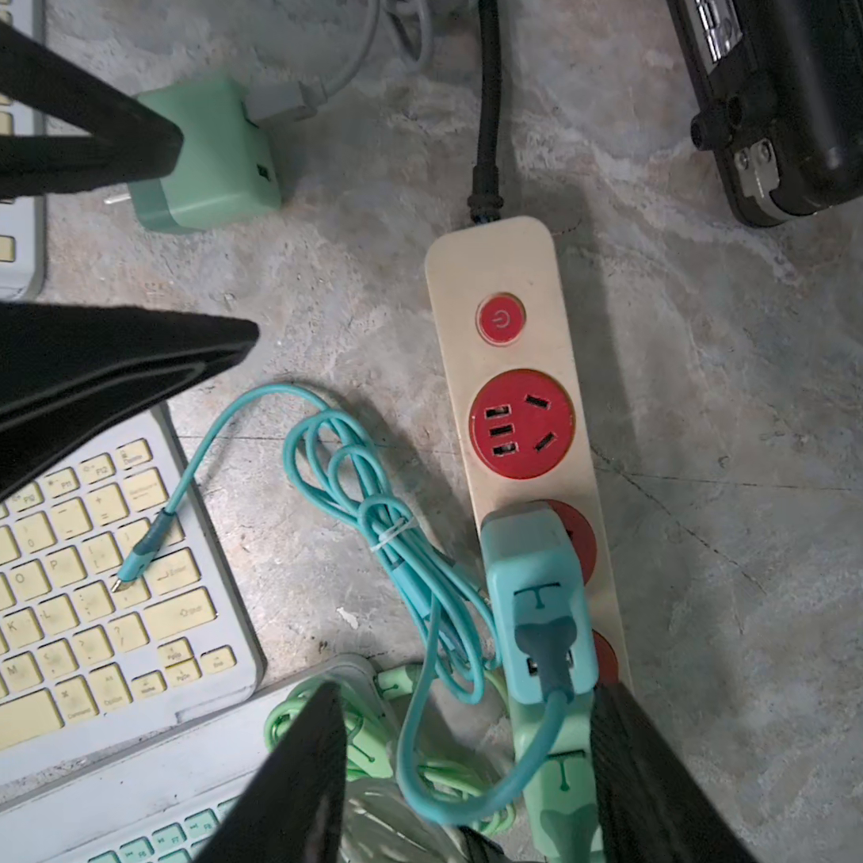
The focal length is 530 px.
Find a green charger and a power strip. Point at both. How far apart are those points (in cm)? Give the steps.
Green charger: pixel (218, 187), depth ≈ 18.6 cm
Power strip: pixel (493, 266), depth ≈ 18.7 cm
Offset in the image plane ≈ 9.9 cm
Depth offset = 18.7 − 18.6 = 0.1 cm
Straight-line distance = √(offset in the image plane² + depth offset²) = √(9.9² + 0.1²) = 9.9 cm
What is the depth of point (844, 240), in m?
0.21
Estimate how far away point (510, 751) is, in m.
0.23
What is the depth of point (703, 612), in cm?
23.0
